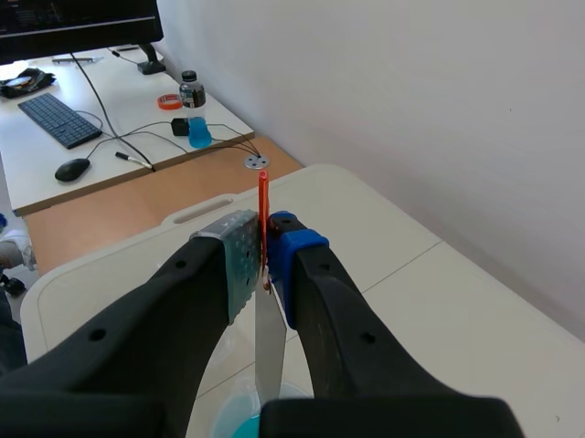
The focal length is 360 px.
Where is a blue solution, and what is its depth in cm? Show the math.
Position in the image: (199, 136)
Endpoints: (200, 117), (200, 148)
Size in pixels = 148 − 117 = 31 px
Real size ≈ 9.3 cm
Distance from the camera = focal length × real size / size in pixels = 360 × 9.3 / 31 = 108.0 cm
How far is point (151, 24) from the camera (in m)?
1.25
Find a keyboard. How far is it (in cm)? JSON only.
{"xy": [47, 111], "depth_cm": 121.1}
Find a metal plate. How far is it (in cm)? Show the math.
Position in the image: (252, 161)
Endpoints: (244, 161), (269, 163)
Size in pixels = √((269 − 244)² + (163 − 161)²) = 25 px
Real size ≈ 7.4 cm
Distance from the camera = focal length × real size / size in pixels = 360 × 7.4 / 25 = 106.6 cm
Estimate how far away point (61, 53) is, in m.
1.17
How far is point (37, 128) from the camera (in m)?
1.16
